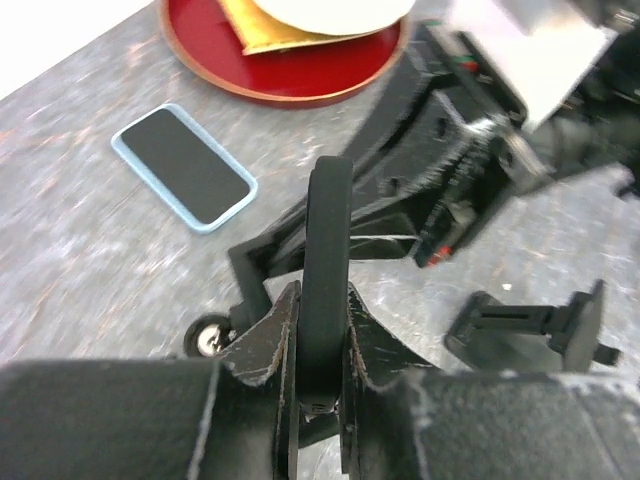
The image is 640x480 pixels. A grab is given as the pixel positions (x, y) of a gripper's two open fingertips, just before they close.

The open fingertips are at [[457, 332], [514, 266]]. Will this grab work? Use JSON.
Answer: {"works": false, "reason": "slips"}

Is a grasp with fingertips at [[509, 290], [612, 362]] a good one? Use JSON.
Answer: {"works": false, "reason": "slips"}

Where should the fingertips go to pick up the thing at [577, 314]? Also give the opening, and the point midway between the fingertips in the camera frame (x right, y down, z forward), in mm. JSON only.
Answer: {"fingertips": [[533, 372], [582, 283]], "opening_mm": 86, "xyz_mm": [172, 62, 286]}

